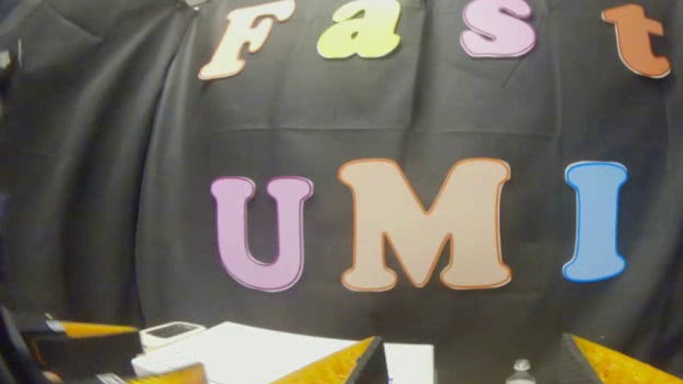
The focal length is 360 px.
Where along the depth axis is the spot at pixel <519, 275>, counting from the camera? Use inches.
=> about 26.6 inches
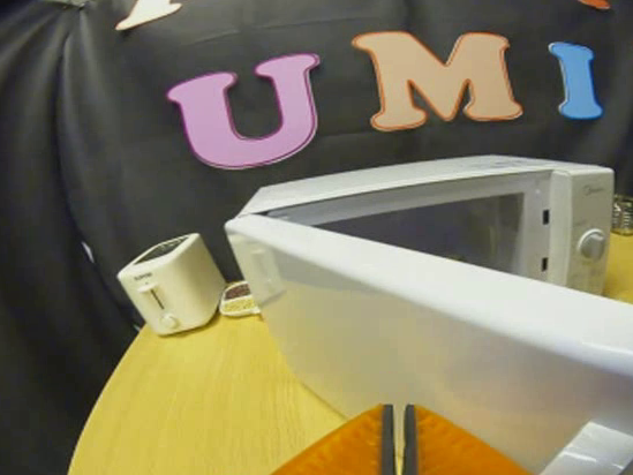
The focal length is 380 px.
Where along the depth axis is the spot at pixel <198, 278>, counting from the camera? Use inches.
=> about 25.9 inches
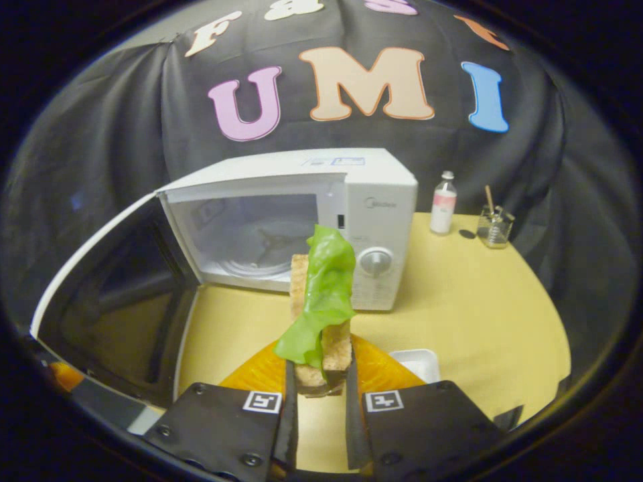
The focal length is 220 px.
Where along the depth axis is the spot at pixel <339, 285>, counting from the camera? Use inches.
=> about 4.5 inches
